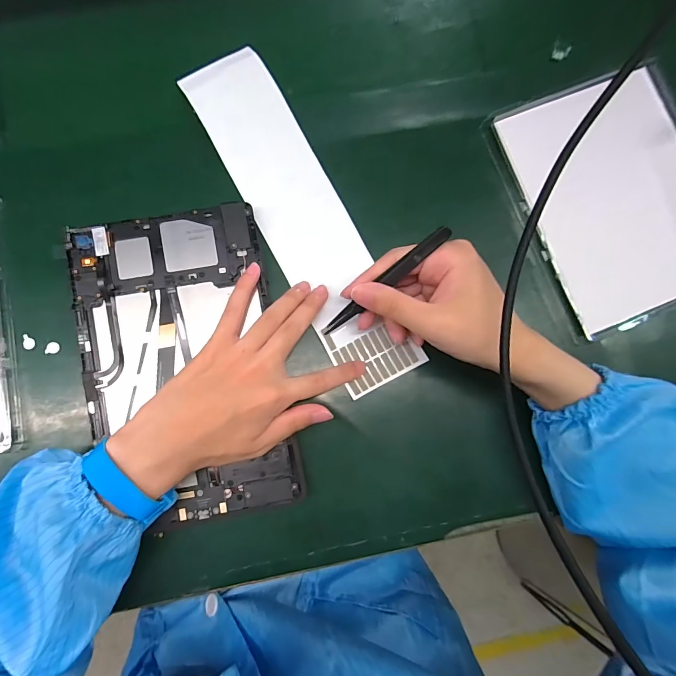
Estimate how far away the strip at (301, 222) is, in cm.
30.7
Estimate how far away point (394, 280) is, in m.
0.260
